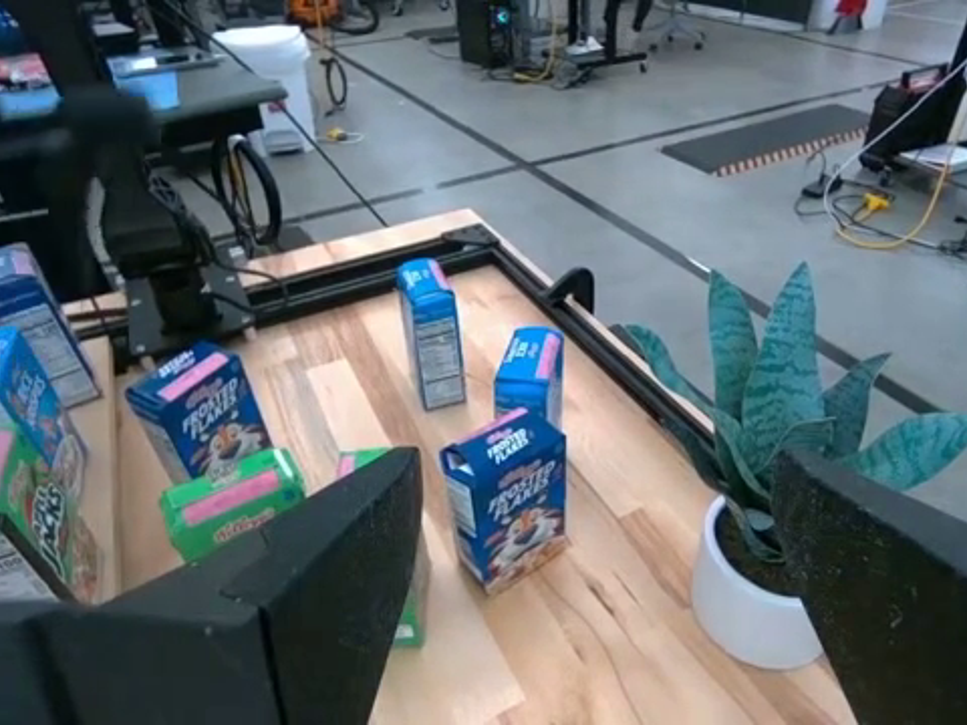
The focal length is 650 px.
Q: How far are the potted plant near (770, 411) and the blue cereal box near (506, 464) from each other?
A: 165 mm
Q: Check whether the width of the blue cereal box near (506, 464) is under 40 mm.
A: no
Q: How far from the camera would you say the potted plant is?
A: Depth: 394 mm.
